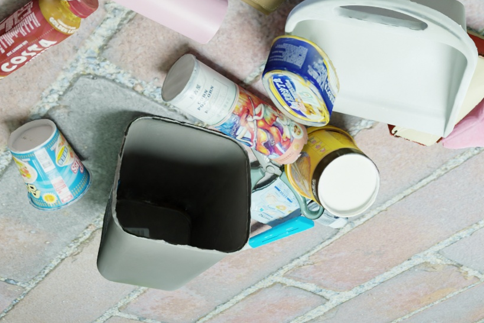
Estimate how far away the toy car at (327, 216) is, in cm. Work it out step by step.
Opposite edges: (307, 202), (347, 223)
Actual size across the line of sight: about 8.1 cm
Size in the image = sqrt((347 - 307)^2 + (223 - 202)^2) = 45 px
Focal length: about 540 px
Distance = focal length * actual size / size in the image = 540 * 8.1 / 45 = 97.2 cm
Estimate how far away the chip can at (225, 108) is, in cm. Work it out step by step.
Opposite edges: (168, 72), (299, 156)
Actual size across the line of sight: about 21.7 cm
Size in the image = sqrt((299 - 168)^2 + (156 - 72)^2) = 156 px
Distance = focal length * actual size / size in the image = 540 * 21.7 / 156 = 75.1 cm
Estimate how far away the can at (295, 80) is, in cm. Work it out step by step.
Opposite edges: (300, 37), (300, 123)
Actual size across the line of sight: about 10.3 cm
Size in the image = 123 - 37 = 86 px
Distance = focal length * actual size / size in the image = 540 * 10.3 / 86 = 64.7 cm
